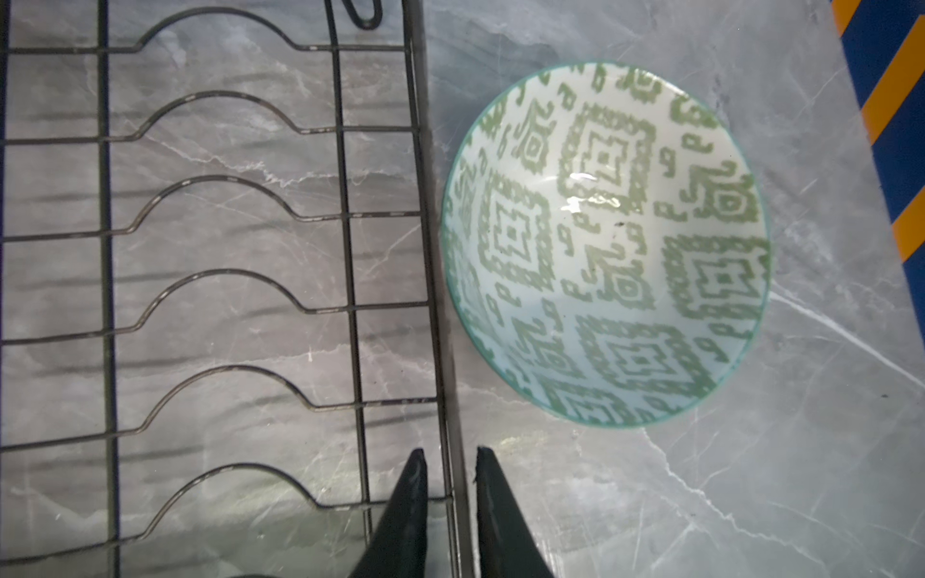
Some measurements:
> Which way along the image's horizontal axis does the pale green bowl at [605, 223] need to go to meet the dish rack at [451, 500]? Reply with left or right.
left
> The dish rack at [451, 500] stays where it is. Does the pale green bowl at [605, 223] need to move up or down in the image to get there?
down
